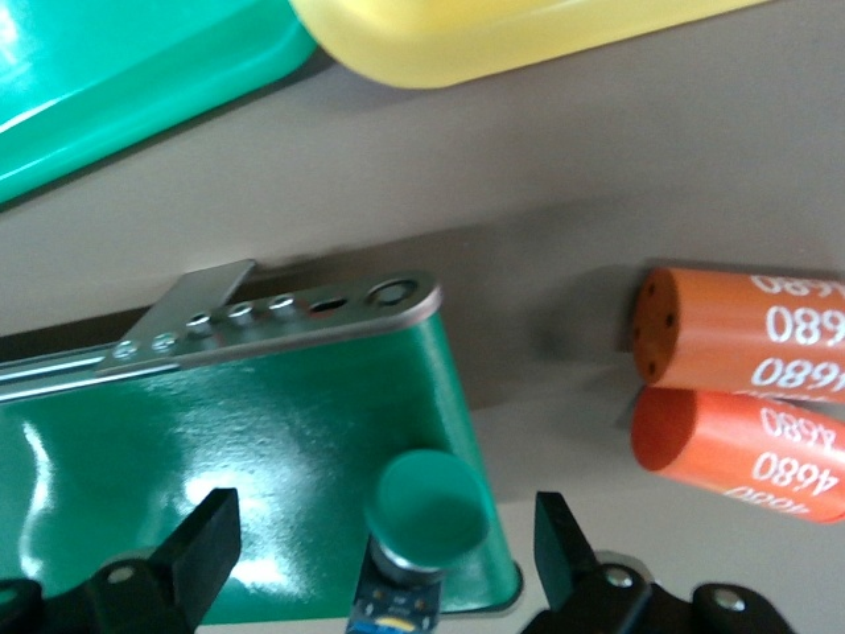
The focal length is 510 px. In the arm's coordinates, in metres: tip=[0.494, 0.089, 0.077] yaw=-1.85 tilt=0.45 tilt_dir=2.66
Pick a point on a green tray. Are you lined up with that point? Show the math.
Green tray: pixel (98, 73)
Spot straight below the gripper: (392, 505)
Gap right in the picture ≈ -0.108 m
Gap up in the picture ≈ 0.119 m
Picture right, in the arm's axes = (cos(yaw), sin(yaw)) = (cos(-1.85), sin(-1.85)) = (-0.276, -0.961)
Picture up, in the arm's axes = (-sin(yaw), cos(yaw)) = (0.961, -0.276)
Move = gap right · picture right + gap up · picture up = -0.108 · (-0.276, -0.961) + 0.119 · (0.961, -0.276) = (0.144, 0.071) m
New position = tip + move = (0.494, 0.089) + (0.144, 0.071) = (0.638, 0.160) m
Distance to move = √(0.144² + 0.071²) = 0.161 m
Lined up (within 0.02 m)? 0.161 ≥ 0.02, so no
